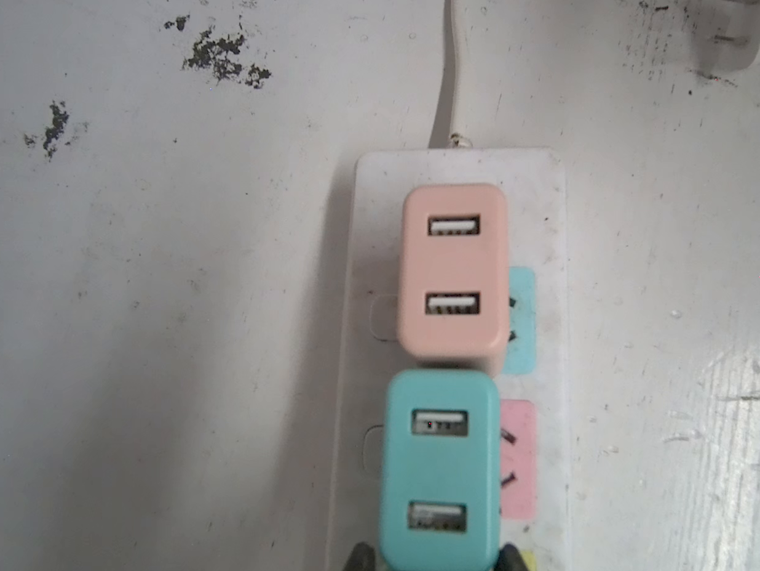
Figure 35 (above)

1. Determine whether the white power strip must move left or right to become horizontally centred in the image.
left
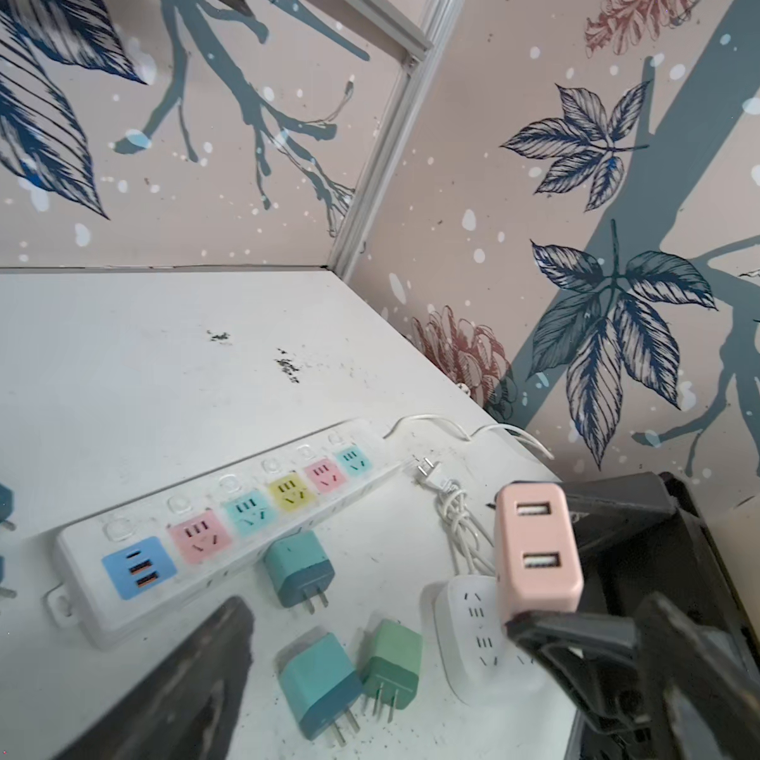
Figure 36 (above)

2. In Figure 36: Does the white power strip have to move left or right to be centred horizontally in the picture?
right
